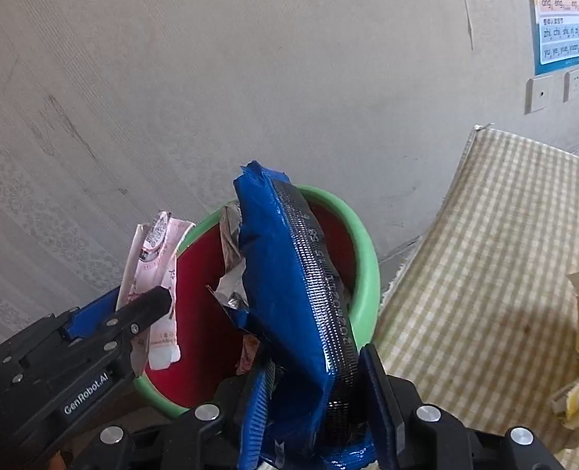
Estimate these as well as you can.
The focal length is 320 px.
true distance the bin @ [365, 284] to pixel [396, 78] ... 363 mm.
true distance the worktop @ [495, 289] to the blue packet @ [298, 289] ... 187 mm.
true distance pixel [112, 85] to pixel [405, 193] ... 524 mm.
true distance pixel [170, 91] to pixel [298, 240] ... 343 mm.
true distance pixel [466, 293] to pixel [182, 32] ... 401 mm.
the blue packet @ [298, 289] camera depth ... 99 mm.
